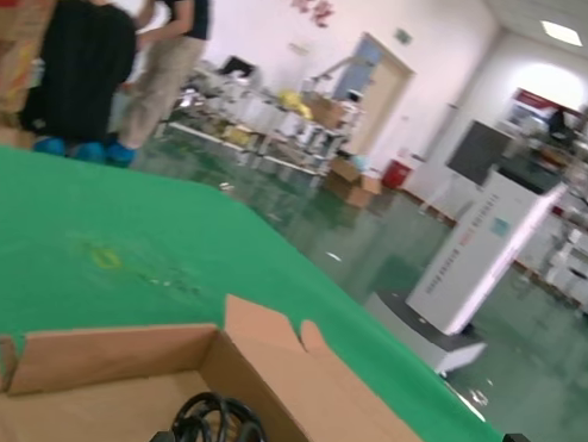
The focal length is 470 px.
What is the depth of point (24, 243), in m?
0.504
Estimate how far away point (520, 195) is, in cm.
222.0
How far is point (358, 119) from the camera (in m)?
5.645
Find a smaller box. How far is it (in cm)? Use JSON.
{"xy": [346, 182], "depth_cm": 553.5}
